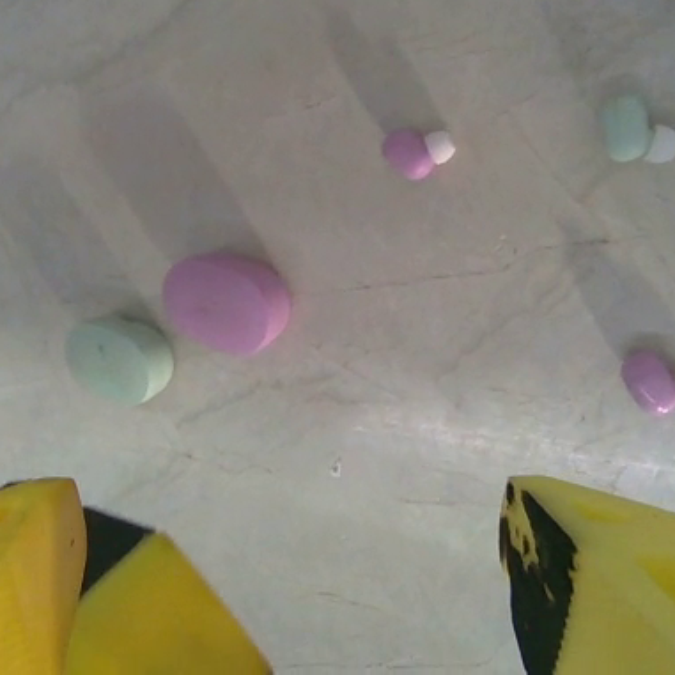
On screen, must the green bud move down or up to reach the pink case seen at 227,303?
down
compared to the green bud, is the green case seen at 119,360 closer to or farther from the camera?
farther
What horizontal direction, left or right, takes the green case seen at 119,360 to the pink case seen at 227,303 in this picture?
right
